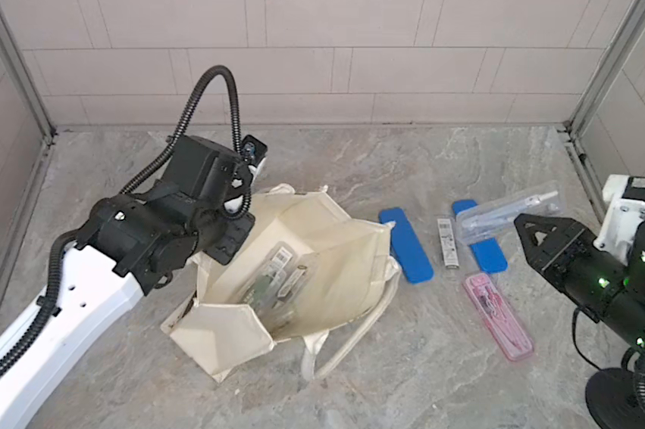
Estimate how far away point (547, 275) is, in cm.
53.8
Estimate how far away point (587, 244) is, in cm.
53.5
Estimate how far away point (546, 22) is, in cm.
106.1
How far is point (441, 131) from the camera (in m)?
1.212
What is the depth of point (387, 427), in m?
0.821
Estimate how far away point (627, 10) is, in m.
1.026
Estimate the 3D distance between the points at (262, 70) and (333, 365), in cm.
60.2
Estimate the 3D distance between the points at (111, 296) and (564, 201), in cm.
92.8
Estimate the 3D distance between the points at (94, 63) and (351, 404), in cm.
79.3
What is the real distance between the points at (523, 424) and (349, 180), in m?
0.518
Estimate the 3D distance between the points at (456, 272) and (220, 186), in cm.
57.5
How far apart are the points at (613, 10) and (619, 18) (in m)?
0.025
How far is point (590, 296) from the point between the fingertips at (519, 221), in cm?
12.7
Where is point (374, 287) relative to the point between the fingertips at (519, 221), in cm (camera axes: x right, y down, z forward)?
-14.8, 10.4, 13.0
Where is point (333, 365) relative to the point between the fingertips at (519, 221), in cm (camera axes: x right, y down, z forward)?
-20.1, 22.0, 15.7
